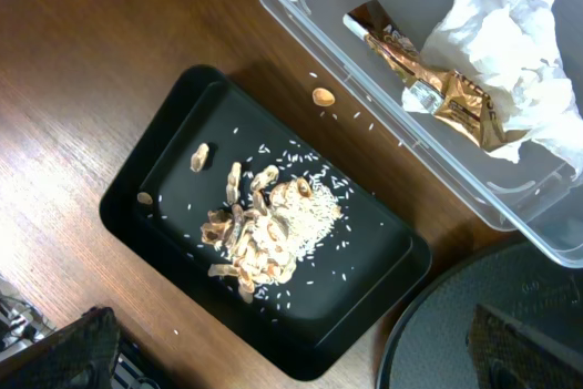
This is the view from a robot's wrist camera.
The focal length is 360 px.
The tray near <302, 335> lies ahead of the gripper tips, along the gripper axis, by 0.207 m.
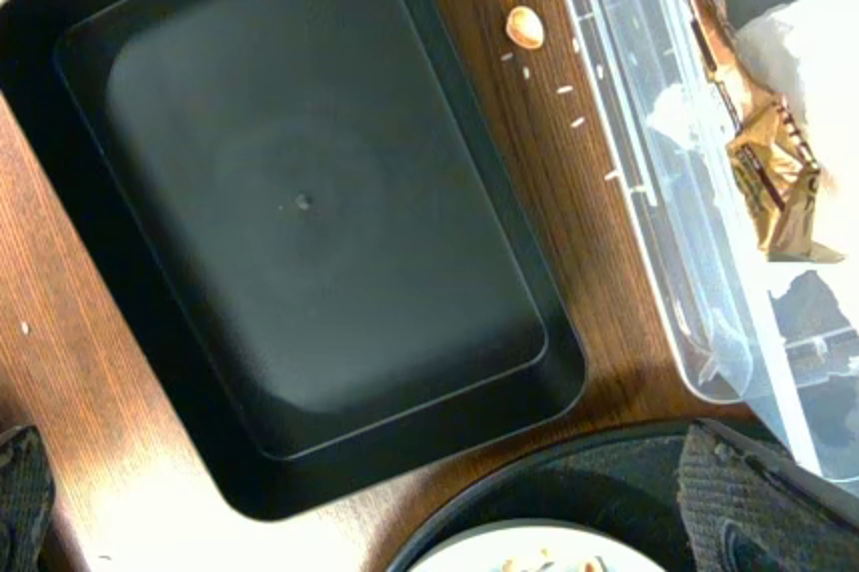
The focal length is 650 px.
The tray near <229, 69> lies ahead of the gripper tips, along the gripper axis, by 0.245 m.
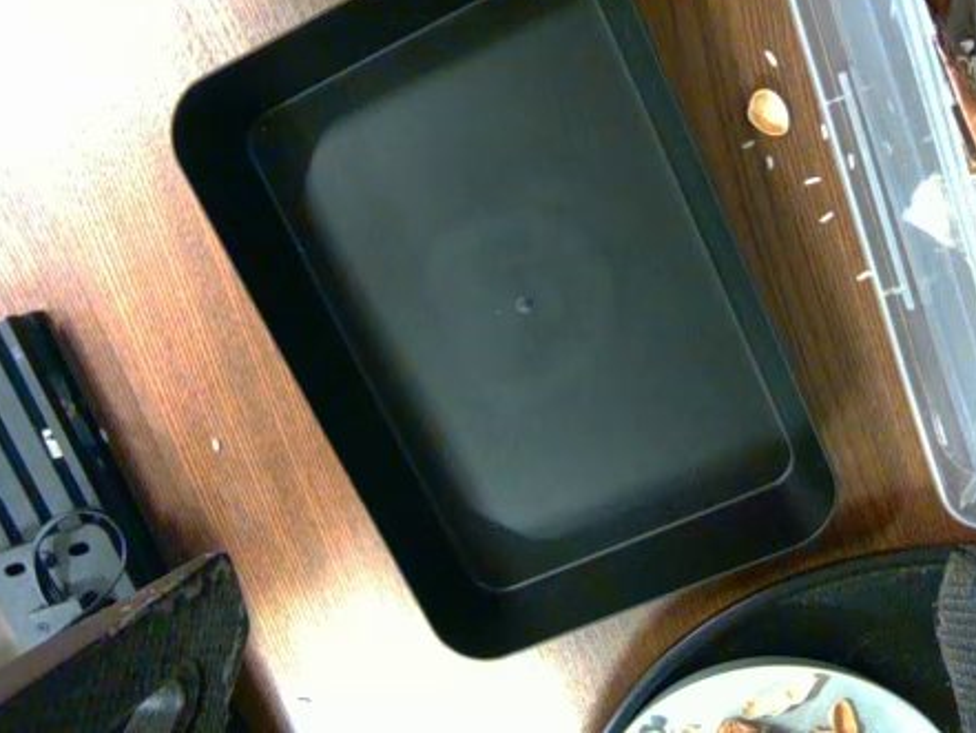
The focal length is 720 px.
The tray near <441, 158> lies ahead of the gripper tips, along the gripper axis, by 0.245 m.
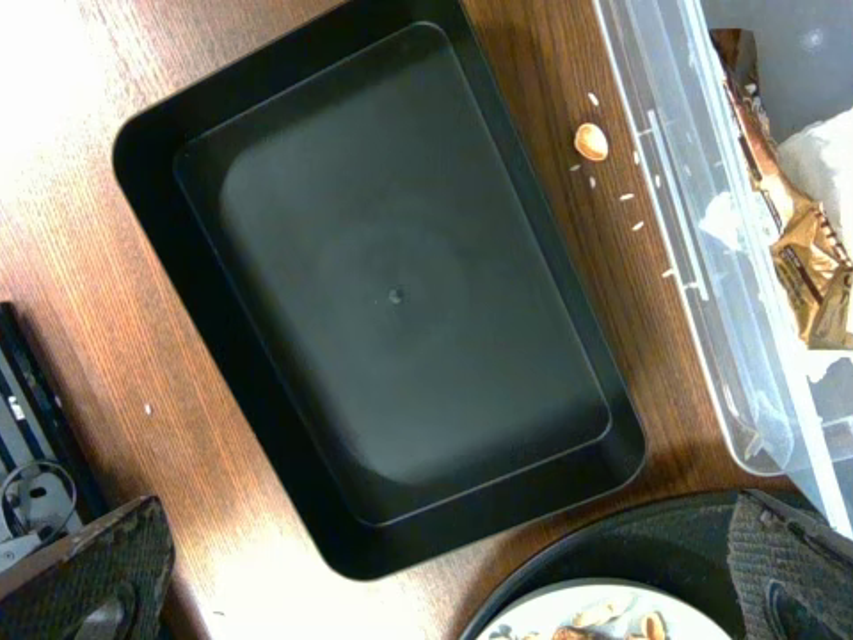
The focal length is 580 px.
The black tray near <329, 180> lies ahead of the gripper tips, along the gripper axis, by 0.245 m.
